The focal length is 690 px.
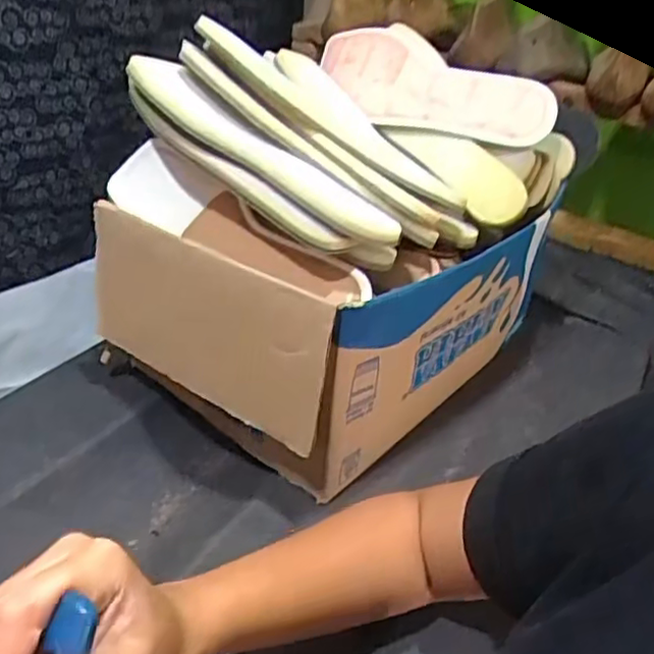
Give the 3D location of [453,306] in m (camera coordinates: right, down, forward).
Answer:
(0.094, -0.015, 0.511)

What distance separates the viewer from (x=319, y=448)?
1.564 ft

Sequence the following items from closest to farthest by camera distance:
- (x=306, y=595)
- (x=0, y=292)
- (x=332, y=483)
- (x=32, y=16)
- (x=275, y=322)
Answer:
(x=306, y=595) → (x=275, y=322) → (x=332, y=483) → (x=32, y=16) → (x=0, y=292)

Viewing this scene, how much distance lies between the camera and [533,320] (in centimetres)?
74.8

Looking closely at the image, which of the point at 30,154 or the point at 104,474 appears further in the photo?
the point at 30,154

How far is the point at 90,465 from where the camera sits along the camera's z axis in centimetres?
53.4

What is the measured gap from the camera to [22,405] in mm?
569

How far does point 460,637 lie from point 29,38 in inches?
26.11

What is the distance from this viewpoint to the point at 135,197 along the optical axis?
0.536m

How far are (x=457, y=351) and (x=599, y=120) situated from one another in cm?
37.3

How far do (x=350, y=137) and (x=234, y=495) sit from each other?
33.4cm

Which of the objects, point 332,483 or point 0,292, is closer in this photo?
point 332,483

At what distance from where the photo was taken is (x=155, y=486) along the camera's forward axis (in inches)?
21.61

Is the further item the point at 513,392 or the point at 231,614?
the point at 513,392

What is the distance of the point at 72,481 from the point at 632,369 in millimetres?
536

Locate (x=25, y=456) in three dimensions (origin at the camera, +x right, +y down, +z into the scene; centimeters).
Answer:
(-22.9, 9.9, 52.5)

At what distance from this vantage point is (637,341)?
2.422ft

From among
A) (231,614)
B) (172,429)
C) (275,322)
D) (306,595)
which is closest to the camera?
(231,614)

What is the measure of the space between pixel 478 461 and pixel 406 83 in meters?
0.340

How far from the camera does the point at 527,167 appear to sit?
607 millimetres

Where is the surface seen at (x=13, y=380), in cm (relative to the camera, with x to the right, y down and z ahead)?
(-36.9, 6.3, 81.4)

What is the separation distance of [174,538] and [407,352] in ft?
0.715

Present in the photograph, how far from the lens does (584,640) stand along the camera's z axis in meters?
0.252
